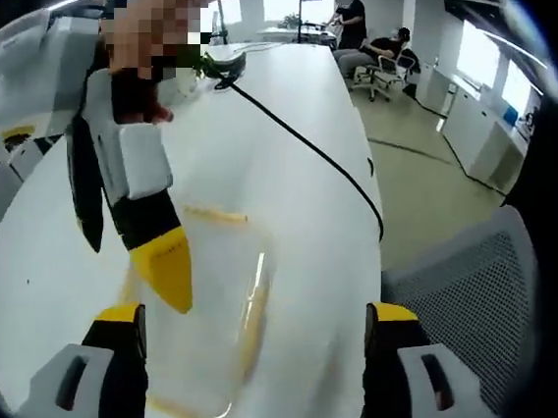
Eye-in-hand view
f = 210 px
(1) Less than 0.73 metres from the camera: is that where the white table at x=292, y=168 is?
Solution: Yep
(2) What depth would a depth sensor at the camera report for the surface at x=385, y=72? Give it in m. No need to be exact.
Solution: Somewhere near 2.2 metres.
(3) What's the length of the vector from the surface at x=345, y=223 to the surface at x=376, y=114? Give it in m. No need to be exact.
Solution: Close to 2.5 metres.
(4) The surface at x=383, y=51 further away than the surface at x=398, y=176?
Solution: Yep
(5) Say whether the surface at x=430, y=175 sits closer to the lens than the surface at x=345, y=223 does.
Solution: Nope
(6) Estimate how far from the lens the surface at x=376, y=114 is. Give it in m. No need to be exact.
Solution: About 2.2 metres from the camera.
